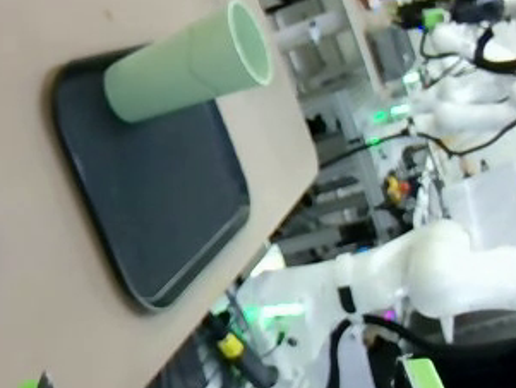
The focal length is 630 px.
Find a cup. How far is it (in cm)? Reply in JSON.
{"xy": [218, 55], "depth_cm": 56.4}
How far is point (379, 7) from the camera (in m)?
2.513
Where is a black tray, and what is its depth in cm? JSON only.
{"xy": [160, 181], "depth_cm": 69.4}
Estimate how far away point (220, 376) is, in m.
0.962
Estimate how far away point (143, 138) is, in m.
0.686
